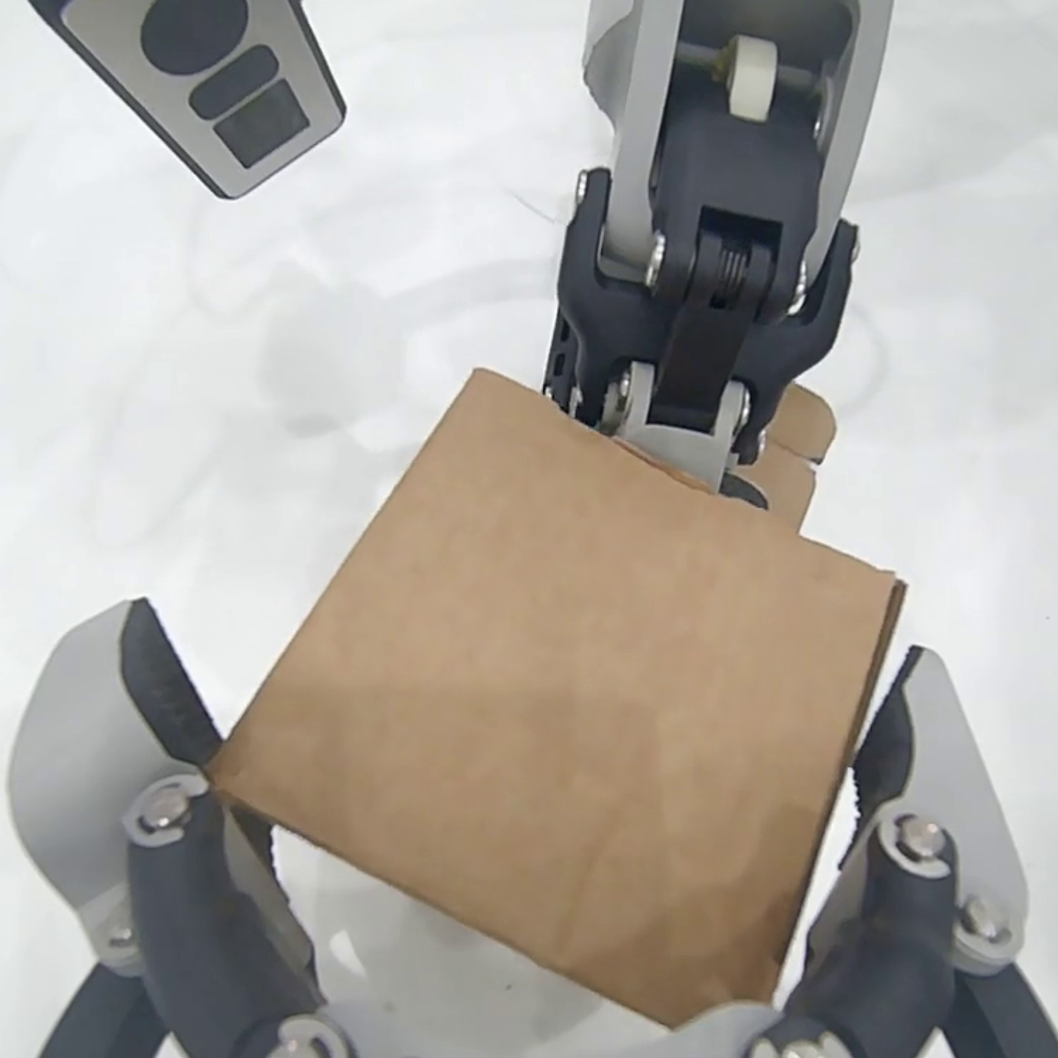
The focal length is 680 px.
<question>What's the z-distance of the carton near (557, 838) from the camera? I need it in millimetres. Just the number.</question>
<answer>89</answer>
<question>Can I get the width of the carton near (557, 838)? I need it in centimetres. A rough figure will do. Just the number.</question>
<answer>8</answer>
